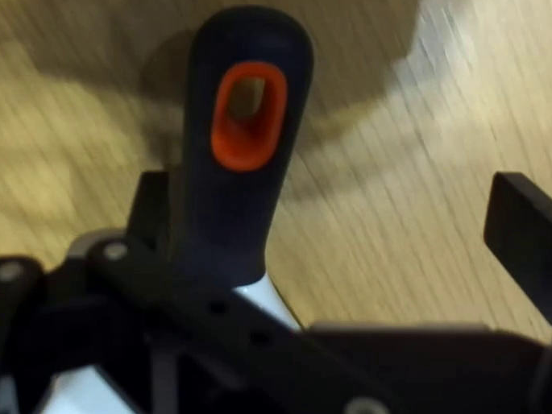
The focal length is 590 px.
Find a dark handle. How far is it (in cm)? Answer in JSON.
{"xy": [227, 215], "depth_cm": 20.1}
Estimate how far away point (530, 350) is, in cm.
9.1
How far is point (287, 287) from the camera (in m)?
0.249
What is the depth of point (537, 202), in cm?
13.7
